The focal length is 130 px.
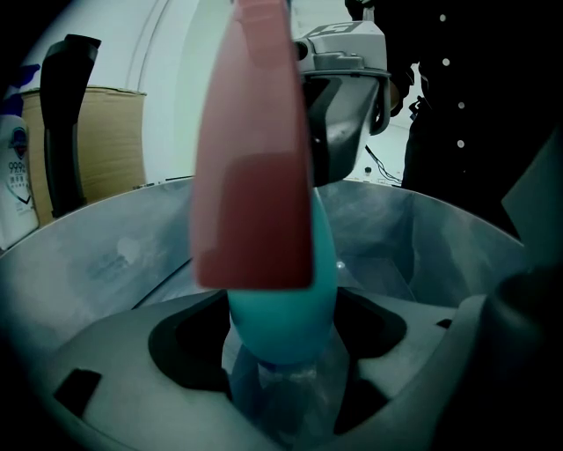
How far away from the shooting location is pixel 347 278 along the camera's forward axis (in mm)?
180

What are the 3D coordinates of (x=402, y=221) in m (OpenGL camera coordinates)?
(0.212, 0.004, -0.185)

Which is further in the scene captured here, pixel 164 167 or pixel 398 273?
pixel 164 167

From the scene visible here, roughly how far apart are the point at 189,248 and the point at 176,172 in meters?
0.225

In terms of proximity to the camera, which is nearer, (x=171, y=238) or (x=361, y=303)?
(x=361, y=303)

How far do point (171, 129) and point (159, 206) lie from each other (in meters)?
0.255

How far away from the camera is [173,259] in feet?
0.570

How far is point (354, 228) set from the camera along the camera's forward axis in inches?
8.27

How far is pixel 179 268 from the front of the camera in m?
0.185

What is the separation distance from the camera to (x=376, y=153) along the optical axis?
7.152ft

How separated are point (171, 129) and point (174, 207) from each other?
0.818 feet

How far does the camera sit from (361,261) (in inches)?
8.48

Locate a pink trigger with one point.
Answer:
(255, 176)

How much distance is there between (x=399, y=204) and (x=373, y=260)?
110 millimetres

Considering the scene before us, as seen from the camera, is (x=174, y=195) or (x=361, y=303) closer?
(x=361, y=303)

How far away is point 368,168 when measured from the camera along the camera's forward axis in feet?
8.205

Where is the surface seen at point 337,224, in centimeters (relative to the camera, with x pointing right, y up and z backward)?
(9.5, -0.1, -21.3)

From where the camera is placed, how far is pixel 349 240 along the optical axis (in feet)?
0.722
